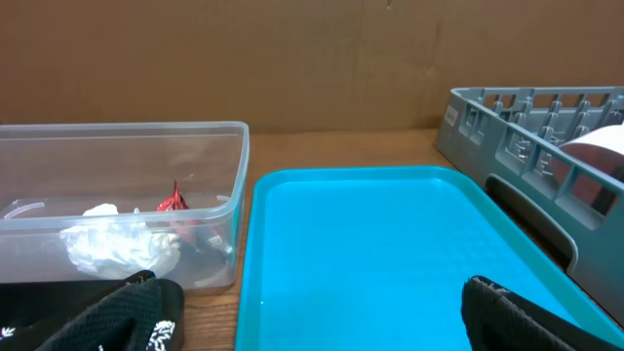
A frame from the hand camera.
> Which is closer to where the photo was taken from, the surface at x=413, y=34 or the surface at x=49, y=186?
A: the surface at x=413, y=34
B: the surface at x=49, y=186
B
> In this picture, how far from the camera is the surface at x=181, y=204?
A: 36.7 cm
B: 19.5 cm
A
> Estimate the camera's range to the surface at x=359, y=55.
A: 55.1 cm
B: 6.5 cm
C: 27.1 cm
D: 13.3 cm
A
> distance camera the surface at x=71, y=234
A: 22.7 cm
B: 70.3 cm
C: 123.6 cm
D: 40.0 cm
A
